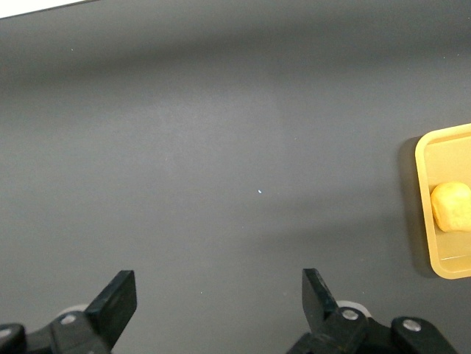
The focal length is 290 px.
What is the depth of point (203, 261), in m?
0.546
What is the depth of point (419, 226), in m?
0.520
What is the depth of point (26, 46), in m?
0.517
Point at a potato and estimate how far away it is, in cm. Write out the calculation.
Location: (452, 206)
Opposite edges: (450, 182), (450, 231)
Size in the image = 231 - 182 = 49 px
Physical size ≈ 8.4 cm
Distance = focal length · physical size / size in the image = 290 · 8.4 / 49 = 49.7 cm
